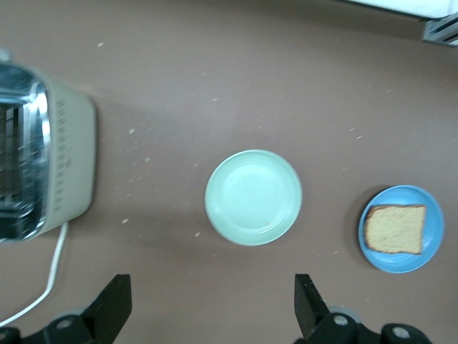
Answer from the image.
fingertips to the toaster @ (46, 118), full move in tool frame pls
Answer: 243mm to the left, 120mm up, 223mm forward
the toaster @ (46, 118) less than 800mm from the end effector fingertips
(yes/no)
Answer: Yes
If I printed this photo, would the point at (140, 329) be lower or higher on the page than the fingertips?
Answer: Lower
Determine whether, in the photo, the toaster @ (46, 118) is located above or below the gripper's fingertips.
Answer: Above
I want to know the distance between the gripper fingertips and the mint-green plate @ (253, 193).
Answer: 427mm
